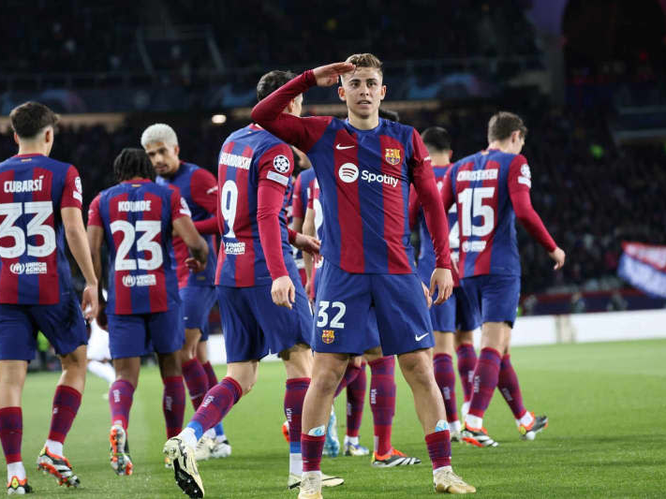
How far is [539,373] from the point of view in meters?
27.8

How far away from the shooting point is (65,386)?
38.2 ft

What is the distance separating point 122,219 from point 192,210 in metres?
1.97

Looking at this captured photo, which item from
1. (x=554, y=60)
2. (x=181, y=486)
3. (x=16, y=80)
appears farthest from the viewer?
(x=554, y=60)

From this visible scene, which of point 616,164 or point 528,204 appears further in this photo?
point 616,164

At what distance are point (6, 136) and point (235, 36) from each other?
1168 cm

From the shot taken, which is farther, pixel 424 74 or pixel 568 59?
pixel 568 59

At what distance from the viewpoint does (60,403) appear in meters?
11.7

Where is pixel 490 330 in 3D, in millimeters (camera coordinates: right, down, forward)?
(1104, 571, 14137)

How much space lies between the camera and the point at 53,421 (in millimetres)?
11622

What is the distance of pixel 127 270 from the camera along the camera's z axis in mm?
12715

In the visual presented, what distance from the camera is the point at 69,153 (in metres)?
56.0

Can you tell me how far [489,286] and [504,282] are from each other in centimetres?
15

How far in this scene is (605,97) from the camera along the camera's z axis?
7160 cm

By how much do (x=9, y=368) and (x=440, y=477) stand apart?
2.90 meters

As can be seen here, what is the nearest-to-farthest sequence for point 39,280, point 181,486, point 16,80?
point 181,486 < point 39,280 < point 16,80

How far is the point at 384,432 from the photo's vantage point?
39.6 ft

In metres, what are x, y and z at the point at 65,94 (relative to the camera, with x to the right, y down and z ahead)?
(-7.61, -4.42, 57.34)

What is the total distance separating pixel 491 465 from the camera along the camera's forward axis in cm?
1159

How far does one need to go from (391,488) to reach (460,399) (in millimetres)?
11029

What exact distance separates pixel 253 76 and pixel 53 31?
6330 mm

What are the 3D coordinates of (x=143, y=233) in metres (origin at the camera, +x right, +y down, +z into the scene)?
(-1.20, -0.10, 12.78)
